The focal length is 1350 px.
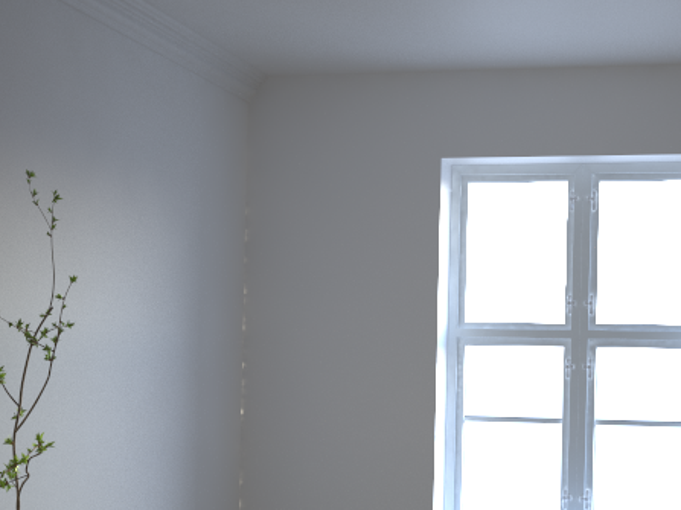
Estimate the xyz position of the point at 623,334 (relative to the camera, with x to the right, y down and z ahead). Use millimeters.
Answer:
(1273, 352, 5993)

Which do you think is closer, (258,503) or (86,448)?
(86,448)

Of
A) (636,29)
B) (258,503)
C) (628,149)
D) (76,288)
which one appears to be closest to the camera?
(76,288)

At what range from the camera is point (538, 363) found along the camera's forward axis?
20.2 feet

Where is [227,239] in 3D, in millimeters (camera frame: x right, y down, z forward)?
(-503, -63, 6202)

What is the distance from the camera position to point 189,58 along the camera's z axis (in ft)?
18.9

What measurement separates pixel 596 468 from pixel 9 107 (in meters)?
3.02

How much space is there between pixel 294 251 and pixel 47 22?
187 centimetres

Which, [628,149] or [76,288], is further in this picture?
[628,149]

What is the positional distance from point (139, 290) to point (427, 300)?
1.37m

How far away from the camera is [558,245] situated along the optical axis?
6178 millimetres

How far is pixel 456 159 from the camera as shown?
6.14 metres

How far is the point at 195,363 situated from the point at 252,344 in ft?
1.71

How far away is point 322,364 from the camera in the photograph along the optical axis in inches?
245

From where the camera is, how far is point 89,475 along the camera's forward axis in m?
4.97

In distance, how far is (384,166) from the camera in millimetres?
6211

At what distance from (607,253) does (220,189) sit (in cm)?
176

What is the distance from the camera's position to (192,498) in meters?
5.80

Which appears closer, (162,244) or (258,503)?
(162,244)

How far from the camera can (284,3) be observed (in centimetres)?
519

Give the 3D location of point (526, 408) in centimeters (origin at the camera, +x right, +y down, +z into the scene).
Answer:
(85, 71, 615)

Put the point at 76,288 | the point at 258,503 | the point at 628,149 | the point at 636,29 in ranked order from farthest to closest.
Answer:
the point at 258,503
the point at 628,149
the point at 636,29
the point at 76,288

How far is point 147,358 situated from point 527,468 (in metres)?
1.85
